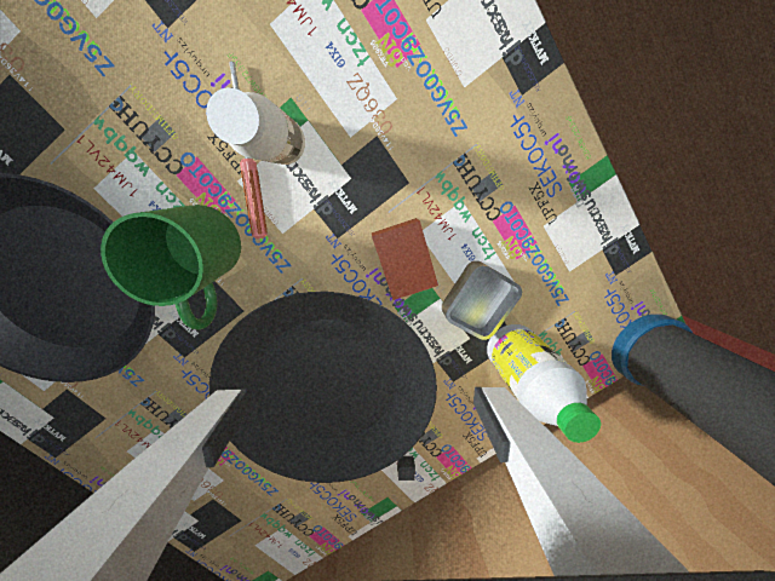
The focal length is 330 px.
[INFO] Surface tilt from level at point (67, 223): 0 degrees
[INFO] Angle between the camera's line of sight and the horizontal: 71 degrees
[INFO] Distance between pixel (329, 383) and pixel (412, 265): 178 mm
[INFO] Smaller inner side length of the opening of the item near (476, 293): 54 mm
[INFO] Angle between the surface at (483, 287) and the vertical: 90 degrees
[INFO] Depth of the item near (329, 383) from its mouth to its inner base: 28 mm
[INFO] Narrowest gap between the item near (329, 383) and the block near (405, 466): 22 mm
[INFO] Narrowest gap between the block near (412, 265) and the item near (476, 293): 24 mm
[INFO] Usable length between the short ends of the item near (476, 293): 64 mm
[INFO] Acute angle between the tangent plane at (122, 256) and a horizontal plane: 90 degrees
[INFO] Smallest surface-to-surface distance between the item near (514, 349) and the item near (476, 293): 15 mm
